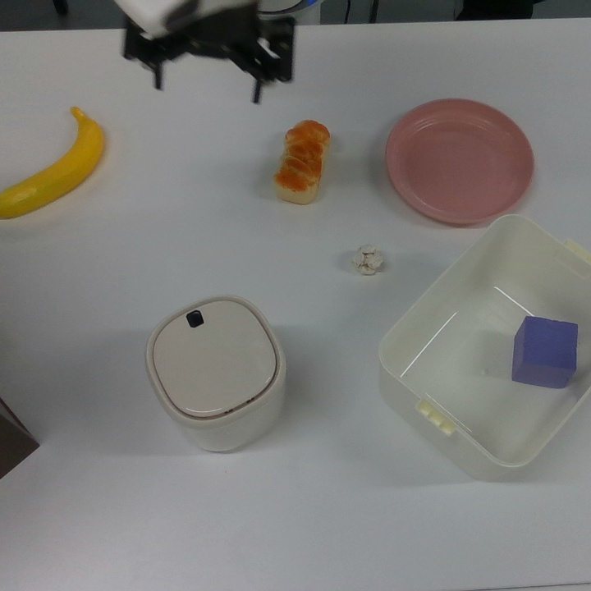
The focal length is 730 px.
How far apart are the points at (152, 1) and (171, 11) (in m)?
0.017
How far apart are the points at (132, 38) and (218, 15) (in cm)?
10.8
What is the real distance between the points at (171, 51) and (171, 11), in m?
0.123
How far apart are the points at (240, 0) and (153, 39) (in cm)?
13.6
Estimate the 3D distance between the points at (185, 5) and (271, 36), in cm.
12.2
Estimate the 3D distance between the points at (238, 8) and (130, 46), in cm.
12.8
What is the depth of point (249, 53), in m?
0.653
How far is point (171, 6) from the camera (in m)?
0.508
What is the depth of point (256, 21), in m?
0.624
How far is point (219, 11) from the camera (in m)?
0.555
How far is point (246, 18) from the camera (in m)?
0.580
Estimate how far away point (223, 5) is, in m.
0.551
